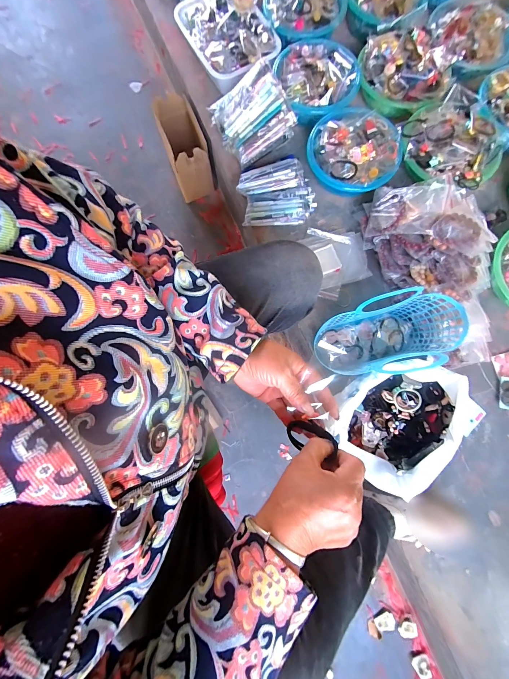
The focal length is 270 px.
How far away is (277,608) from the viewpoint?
0.226 meters

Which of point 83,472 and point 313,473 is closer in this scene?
point 83,472

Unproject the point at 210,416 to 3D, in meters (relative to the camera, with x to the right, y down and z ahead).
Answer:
(-0.125, 0.221, 0.774)

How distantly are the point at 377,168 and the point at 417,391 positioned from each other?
51.3 cm

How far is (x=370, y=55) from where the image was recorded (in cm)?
67.8

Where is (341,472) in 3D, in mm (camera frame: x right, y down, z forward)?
(83, 127, 259)

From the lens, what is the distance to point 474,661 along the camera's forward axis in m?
0.584

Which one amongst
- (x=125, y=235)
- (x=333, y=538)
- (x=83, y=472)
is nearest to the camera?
(x=83, y=472)

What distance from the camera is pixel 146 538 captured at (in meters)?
0.205

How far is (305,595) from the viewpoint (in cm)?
24.2

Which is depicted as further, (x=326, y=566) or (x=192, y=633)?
(x=326, y=566)

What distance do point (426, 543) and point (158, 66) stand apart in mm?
1672

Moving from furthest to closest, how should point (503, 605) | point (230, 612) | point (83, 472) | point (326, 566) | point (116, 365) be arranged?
point (503, 605)
point (326, 566)
point (230, 612)
point (116, 365)
point (83, 472)

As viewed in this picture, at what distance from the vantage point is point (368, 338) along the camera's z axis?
0.608m

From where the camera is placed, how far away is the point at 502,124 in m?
0.655

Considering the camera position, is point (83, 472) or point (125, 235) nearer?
point (83, 472)

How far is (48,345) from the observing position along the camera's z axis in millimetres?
161

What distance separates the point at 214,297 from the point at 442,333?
0.514 metres

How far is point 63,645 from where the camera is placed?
0.118 meters

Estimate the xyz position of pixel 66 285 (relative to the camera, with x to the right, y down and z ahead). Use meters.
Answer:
(-0.113, -0.032, 0.163)

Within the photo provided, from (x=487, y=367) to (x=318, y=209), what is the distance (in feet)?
1.883

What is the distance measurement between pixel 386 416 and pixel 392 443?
0.062m

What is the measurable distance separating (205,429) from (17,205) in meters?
0.282
